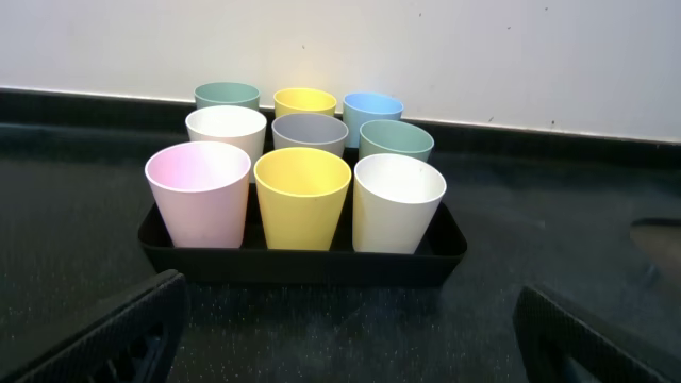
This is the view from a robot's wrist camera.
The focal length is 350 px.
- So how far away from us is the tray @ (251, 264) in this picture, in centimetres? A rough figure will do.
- About 27 centimetres.
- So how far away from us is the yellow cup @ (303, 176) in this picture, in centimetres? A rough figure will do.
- About 29 centimetres.
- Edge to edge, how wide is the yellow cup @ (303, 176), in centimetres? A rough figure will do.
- I'd estimate 6 centimetres.
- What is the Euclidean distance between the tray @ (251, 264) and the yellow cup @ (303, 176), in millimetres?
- It comes to 84 millimetres.
